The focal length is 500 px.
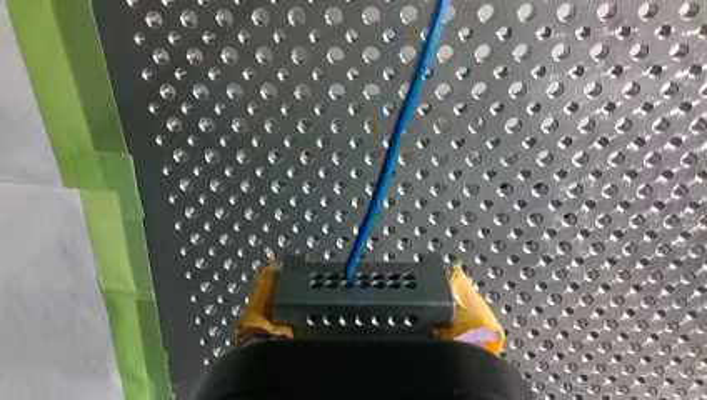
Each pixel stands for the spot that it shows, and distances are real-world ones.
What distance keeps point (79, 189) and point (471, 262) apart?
0.862ft

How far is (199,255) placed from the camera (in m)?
0.347

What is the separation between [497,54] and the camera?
0.886ft

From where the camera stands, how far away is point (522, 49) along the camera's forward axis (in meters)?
0.271

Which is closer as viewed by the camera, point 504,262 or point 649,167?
point 649,167

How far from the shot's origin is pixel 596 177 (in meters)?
0.298

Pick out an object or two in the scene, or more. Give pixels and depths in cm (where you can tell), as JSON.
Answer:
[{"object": "dark perforated connector", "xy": [364, 289]}, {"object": "perforated bench", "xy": [584, 167], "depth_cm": 29.5}]

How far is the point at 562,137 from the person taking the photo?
28.8 cm

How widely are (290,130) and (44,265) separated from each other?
0.719ft

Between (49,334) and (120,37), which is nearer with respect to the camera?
(120,37)

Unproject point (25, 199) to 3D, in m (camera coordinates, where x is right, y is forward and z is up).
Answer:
(-0.223, 0.341, 0.010)

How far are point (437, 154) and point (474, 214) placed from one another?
46 mm

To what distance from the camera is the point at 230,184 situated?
1.050 feet

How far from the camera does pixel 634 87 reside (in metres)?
0.275

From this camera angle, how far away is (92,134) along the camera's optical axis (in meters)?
0.313

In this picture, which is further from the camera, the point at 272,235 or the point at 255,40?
the point at 272,235

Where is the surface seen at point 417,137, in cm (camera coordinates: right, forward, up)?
(3.7, 29.5, 4.5)

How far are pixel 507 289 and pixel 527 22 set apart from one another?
16.9cm
